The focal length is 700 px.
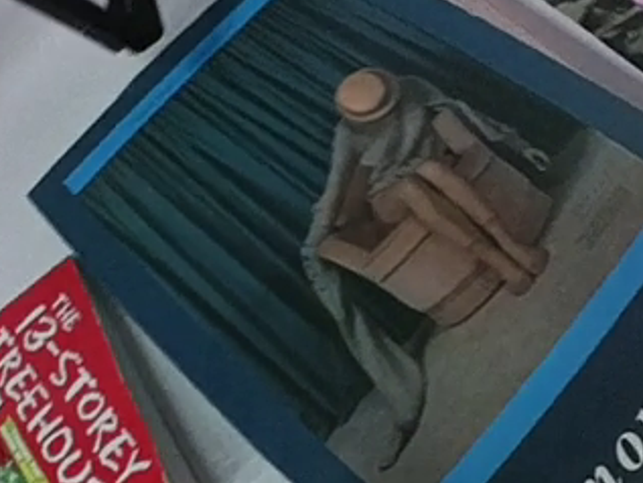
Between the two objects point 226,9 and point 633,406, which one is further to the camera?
point 226,9

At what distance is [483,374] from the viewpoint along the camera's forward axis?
20.3cm

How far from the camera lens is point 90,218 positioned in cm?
27.4

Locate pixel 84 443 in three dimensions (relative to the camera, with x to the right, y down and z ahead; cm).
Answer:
(-9.3, 7.7, 25.4)

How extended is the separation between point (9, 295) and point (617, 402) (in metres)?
0.274

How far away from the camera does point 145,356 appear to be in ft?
0.931

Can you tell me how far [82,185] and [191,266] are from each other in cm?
7.1

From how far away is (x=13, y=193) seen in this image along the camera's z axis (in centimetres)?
34.6

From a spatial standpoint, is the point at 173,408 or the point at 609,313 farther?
the point at 173,408

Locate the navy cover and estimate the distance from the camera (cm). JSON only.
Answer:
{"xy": [433, 283], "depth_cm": 22.0}

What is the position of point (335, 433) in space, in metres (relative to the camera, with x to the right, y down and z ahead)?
(0.004, 0.059, 0.208)

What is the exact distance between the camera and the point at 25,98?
0.375 m

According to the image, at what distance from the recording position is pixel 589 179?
220mm

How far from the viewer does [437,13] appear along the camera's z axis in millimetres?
267

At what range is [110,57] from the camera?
0.368m

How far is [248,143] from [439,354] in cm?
11.1

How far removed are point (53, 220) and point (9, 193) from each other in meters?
0.089

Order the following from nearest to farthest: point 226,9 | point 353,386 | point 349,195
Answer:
point 353,386
point 349,195
point 226,9
